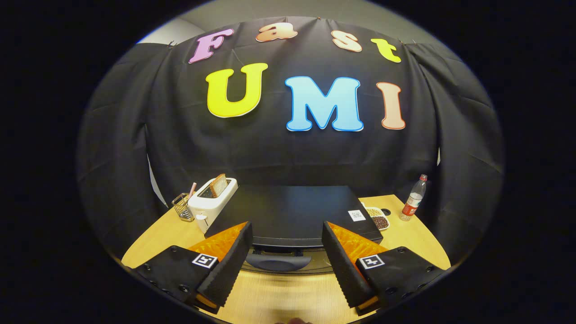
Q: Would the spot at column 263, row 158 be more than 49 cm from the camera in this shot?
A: Yes.
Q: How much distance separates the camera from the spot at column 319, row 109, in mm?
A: Approximately 574 mm.
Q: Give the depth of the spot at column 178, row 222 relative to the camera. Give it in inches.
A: Depth: 16.9 in.
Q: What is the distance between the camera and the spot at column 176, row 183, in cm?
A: It's 65.0 cm away.
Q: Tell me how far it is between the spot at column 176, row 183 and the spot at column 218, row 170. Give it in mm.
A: Around 343 mm.
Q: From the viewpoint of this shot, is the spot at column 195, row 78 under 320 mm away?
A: No.
